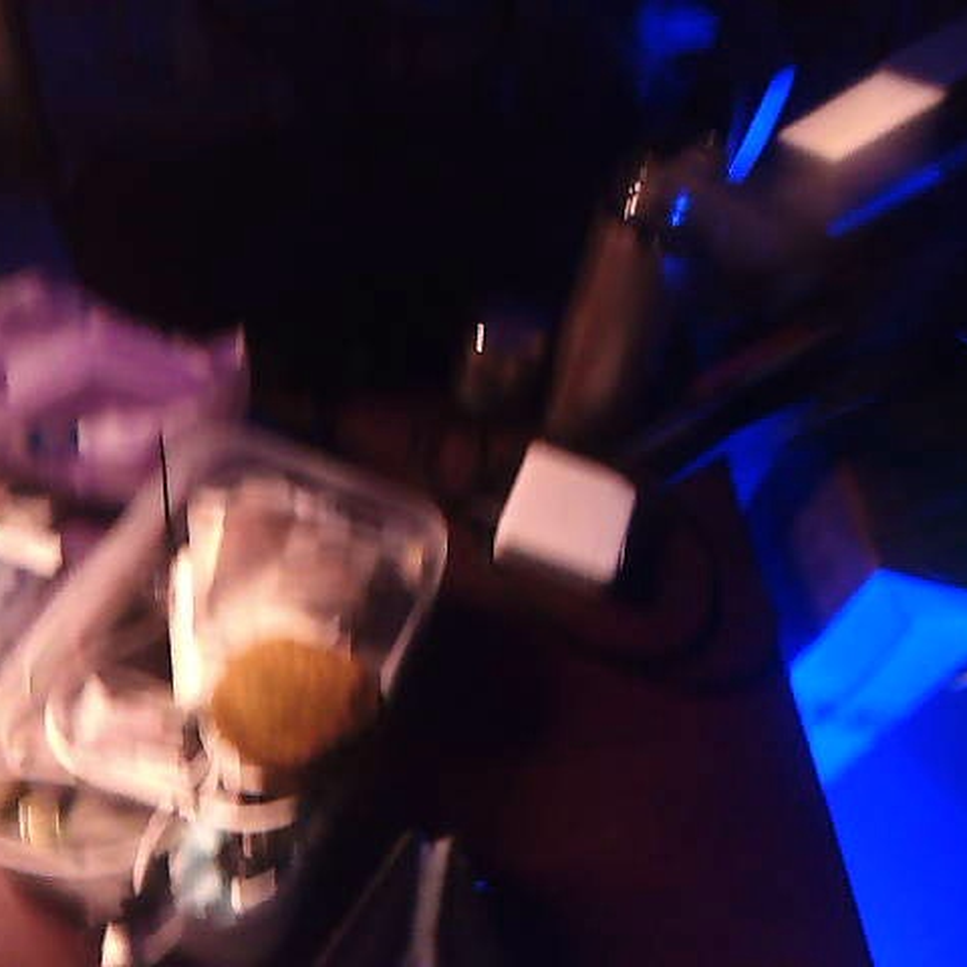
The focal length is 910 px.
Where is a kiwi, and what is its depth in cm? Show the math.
Pixel: (287, 698)
Opposite edges: (254, 641), (327, 750)
Apparent span = sqrt((327 - 254)^2 + (750 - 641)^2) = 131 px
True span: about 5.4 cm
Distance = focal length * true span / apparent span = 910 * 5.4 / 131 = 37.5 cm
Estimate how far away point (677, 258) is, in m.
0.53
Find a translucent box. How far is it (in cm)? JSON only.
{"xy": [387, 528], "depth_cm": 45.3}
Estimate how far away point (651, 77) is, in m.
0.77
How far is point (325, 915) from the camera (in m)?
0.44
